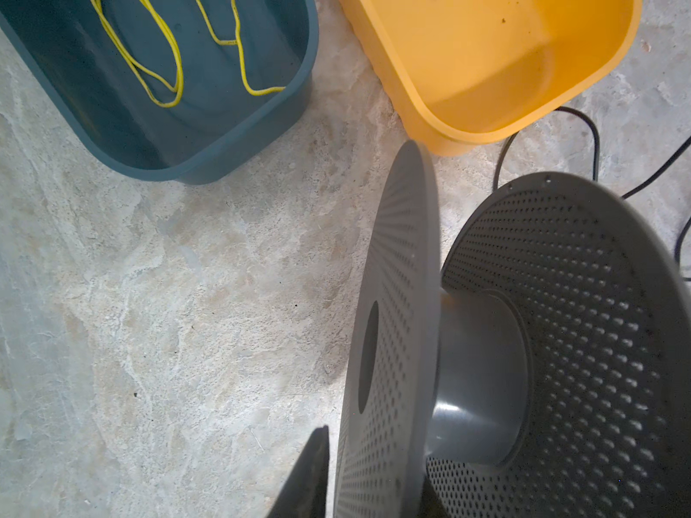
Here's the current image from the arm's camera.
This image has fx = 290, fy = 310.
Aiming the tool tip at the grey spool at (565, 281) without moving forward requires 6 cm to the right and 5 cm up.
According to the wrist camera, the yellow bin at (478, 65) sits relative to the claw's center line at 13 cm up.
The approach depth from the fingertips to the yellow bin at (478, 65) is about 23 cm.
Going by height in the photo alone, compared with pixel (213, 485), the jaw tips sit higher.
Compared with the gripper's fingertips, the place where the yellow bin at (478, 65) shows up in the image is higher.
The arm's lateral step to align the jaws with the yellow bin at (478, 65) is 11 cm to the right.
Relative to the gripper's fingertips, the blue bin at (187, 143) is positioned 13 cm to the left, 7 cm up and 20 cm forward.
